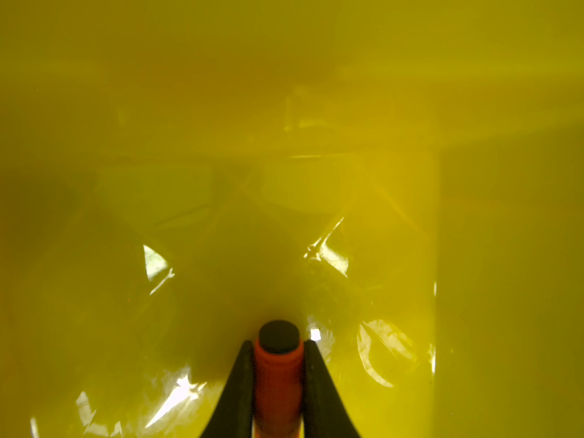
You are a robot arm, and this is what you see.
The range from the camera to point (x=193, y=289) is 90 millimetres.
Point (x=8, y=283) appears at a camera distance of 73 millimetres.
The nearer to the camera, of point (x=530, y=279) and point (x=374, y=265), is point (x=530, y=279).
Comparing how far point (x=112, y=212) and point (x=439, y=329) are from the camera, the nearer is point (x=112, y=212).
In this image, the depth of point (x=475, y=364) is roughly 93 millimetres.
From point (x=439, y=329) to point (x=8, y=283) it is 157 millimetres.
